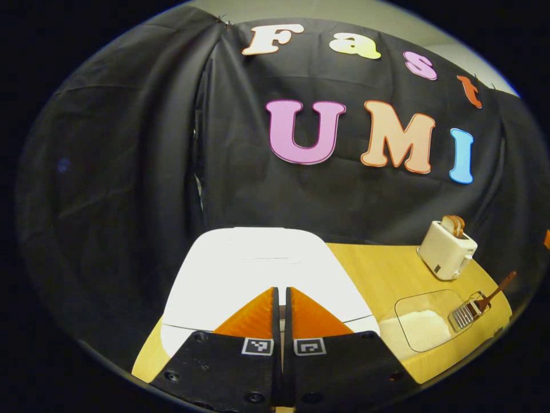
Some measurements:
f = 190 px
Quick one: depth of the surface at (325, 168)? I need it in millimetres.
About 650 millimeters.
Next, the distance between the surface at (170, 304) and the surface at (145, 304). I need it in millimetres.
About 602 millimeters.
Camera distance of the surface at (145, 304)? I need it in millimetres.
About 475 millimeters.
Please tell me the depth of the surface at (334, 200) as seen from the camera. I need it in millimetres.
About 689 millimeters.
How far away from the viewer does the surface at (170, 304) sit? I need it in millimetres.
About 143 millimeters.
